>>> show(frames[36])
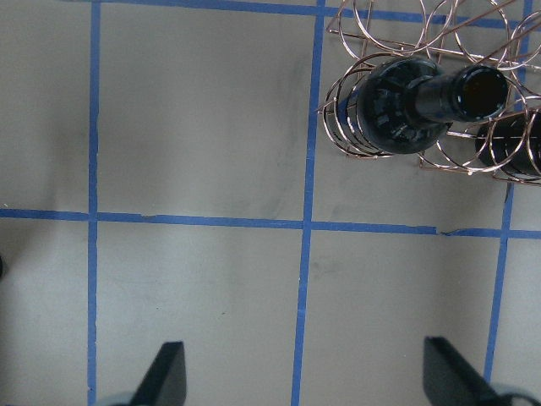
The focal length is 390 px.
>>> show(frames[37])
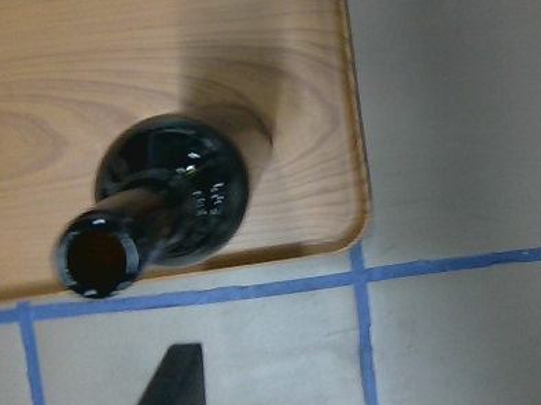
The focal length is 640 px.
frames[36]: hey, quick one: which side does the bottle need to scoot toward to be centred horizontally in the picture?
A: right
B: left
B
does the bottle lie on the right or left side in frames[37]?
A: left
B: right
A
